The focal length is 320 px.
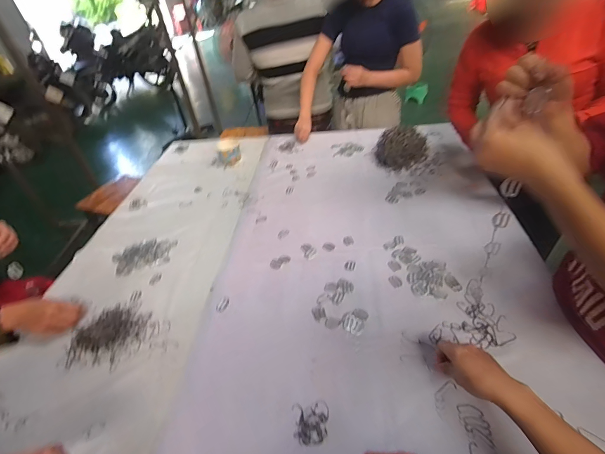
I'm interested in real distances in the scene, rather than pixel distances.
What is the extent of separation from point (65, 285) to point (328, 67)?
4.302 feet

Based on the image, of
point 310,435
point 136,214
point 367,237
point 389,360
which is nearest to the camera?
point 310,435

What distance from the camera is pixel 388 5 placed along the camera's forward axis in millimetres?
1192

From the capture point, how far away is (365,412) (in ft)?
1.77

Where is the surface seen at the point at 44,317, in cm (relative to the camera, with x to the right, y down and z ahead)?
(-55.8, 19.6, 69.6)

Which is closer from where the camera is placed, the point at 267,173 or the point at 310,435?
the point at 310,435

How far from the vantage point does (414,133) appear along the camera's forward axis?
1127 millimetres

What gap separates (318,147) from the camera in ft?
4.22

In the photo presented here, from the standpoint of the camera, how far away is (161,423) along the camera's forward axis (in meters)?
0.57

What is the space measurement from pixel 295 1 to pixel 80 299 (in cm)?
130.8

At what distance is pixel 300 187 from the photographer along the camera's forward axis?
1.09 meters

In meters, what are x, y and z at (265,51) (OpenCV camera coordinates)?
(-0.167, -0.781, 1.433)

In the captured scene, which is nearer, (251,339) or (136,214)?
(251,339)

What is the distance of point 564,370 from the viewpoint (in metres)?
0.55

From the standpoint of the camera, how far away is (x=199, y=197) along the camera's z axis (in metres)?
1.10

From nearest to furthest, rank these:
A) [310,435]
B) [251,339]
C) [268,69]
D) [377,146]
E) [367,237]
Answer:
[310,435] → [251,339] → [367,237] → [377,146] → [268,69]

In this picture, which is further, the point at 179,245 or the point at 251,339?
the point at 179,245

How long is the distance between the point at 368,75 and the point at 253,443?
3.971 feet

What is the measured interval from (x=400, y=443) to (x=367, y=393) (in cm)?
8.8

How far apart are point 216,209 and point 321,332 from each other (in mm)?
558

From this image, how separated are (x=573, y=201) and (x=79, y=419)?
32.24 inches

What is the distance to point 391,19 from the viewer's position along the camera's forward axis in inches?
47.99

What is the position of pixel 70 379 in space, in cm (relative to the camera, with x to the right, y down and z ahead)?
(-46.1, 30.4, 64.0)
